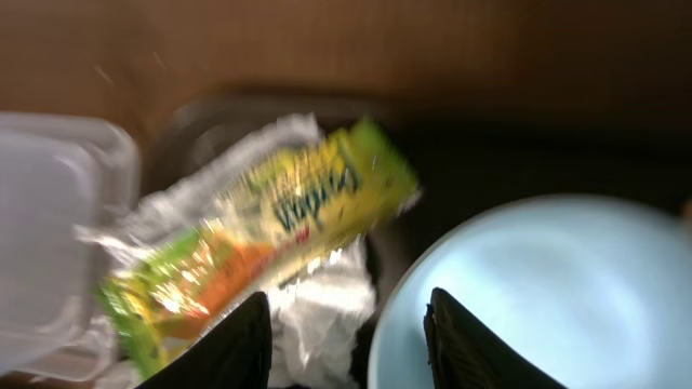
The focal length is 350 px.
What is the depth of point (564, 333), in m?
0.128
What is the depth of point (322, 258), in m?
0.143
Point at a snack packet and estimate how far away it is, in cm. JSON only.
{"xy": [314, 196], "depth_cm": 14.8}
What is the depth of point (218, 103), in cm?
18.4
